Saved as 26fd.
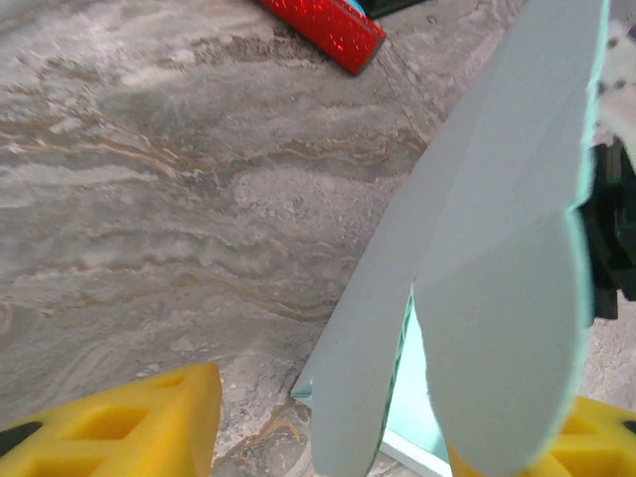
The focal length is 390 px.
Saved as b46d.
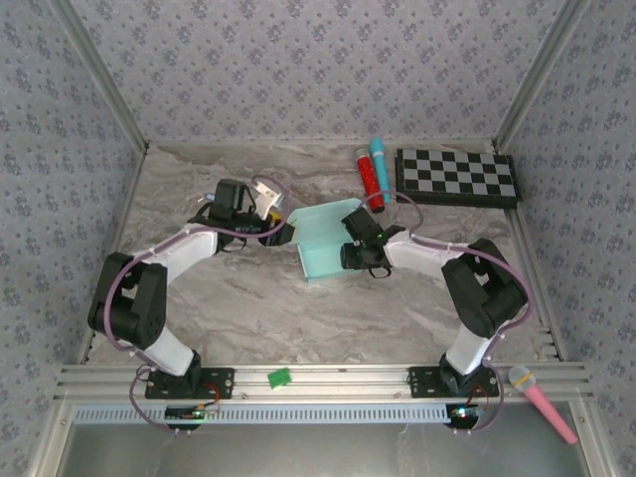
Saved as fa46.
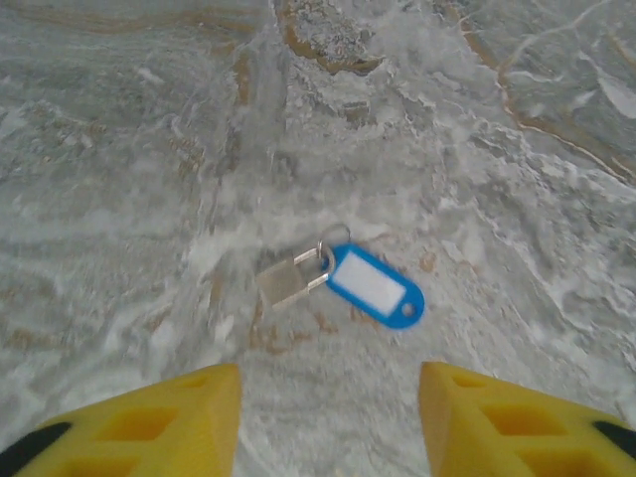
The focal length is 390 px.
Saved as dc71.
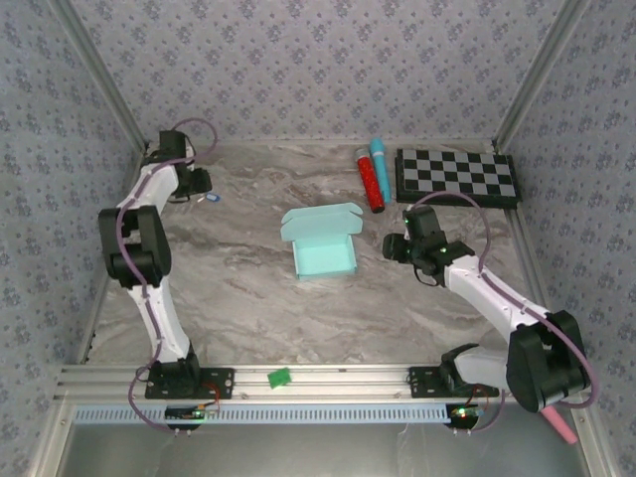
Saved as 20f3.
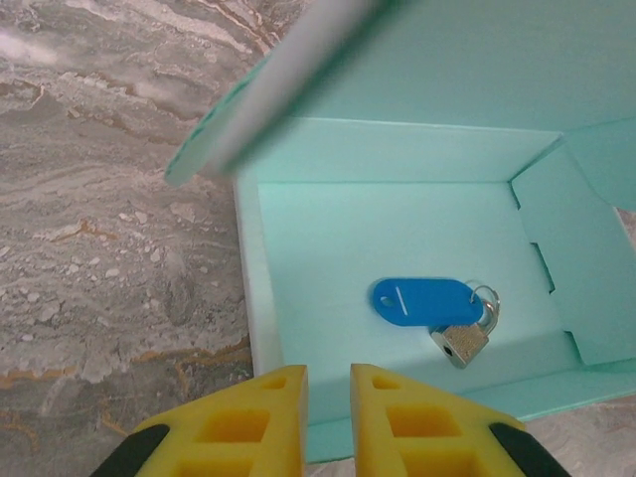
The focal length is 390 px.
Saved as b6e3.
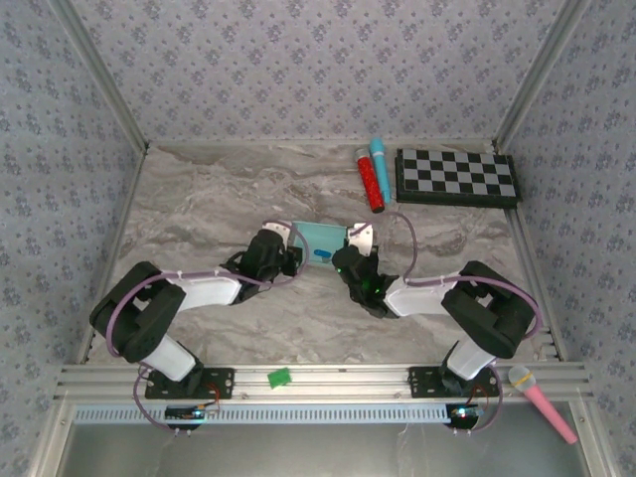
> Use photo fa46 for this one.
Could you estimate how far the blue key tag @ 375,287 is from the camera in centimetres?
About 17.0 centimeters.
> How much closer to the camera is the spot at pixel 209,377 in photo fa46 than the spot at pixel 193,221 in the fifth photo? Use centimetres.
7.5 centimeters.
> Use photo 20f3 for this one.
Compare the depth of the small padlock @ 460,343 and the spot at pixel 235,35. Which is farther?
The spot at pixel 235,35.
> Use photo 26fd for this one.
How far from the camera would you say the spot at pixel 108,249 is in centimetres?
About 20.1 centimeters.
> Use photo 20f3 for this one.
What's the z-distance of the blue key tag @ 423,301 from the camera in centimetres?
About 15.9 centimeters.
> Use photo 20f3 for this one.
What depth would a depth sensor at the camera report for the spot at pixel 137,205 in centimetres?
About 15.2 centimeters.
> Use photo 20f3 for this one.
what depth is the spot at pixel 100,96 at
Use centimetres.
About 16.7 centimeters.
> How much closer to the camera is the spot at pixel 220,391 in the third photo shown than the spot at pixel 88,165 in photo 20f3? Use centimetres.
7.5 centimeters.
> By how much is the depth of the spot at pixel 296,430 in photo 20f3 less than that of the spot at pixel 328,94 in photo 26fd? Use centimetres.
23.7 centimeters.
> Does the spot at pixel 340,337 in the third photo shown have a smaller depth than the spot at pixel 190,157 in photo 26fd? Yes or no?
Yes.
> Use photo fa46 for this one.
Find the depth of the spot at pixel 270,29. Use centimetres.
About 17.1 centimeters.
